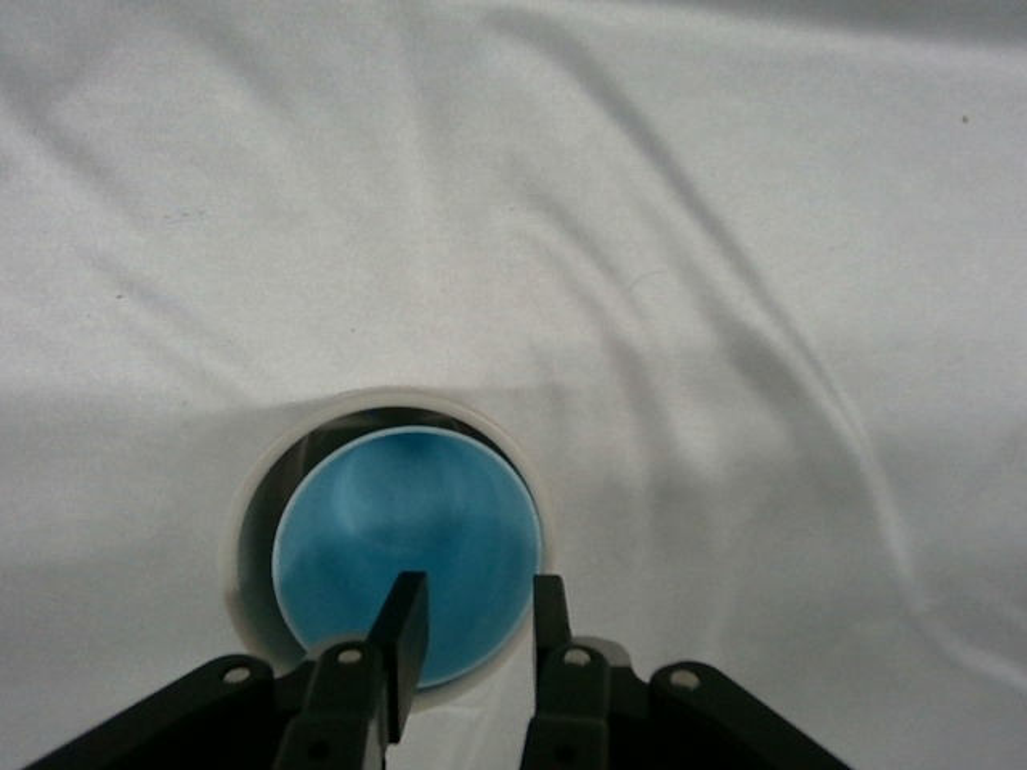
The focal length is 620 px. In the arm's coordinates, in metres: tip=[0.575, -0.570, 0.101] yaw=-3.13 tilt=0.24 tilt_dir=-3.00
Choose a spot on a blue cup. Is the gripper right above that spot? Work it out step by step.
Blue cup: pixel (411, 496)
Where the gripper would land: (445, 544)
Gap right in the image: about -0.011 m
Gap up in the image: about 0.017 m
Image right, in the arm's axes = (cos(yaw), sin(yaw)) = (cos(-3.13), sin(-3.13)) = (-1.000, -0.012)
Image up, in the arm's axes = (-sin(yaw), cos(yaw)) = (0.012, -1.000)
Move = gap right * image right + gap up * image up = -0.011 * (-1.000, -0.012) + 0.017 * (0.012, -1.000) = (0.011, -0.017) m
Target = tip + move = (0.575, -0.570) + (0.011, -0.017) = (0.586, -0.587) m
Distance to move = sqrt(0.011^2 + (-0.017)^2) = 0.02025 m
Lined up (within 0.02 m)? 0.02025 >= 0.02, so no
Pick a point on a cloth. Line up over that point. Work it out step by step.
Cloth: pixel (703, 241)
Where the gripper would land: (445, 544)
Gap right in the image: about 0.122 m
Gap up in the image: about 0.122 m
Image right, in the arm's axes = (cos(yaw), sin(yaw)) = (cos(-3.13), sin(-3.13)) = (-1.000, -0.012)
Image up, in the arm's axes = (-sin(yaw), cos(yaw)) = (0.012, -1.000)
Move = gap right * image right + gap up * image up = 0.122 * (-1.000, -0.012) + 0.122 * (0.012, -1.000) = (-0.121, -0.123) m
Target = tip + move = (0.575, -0.570) + (-0.121, -0.123) = (0.454, -0.693) m
Distance to move = sqrt((-0.121)^2 + (-0.123)^2) = 0.173 m
Lined up before moving (within 0.02 m)? 0.173 >= 0.02, so no
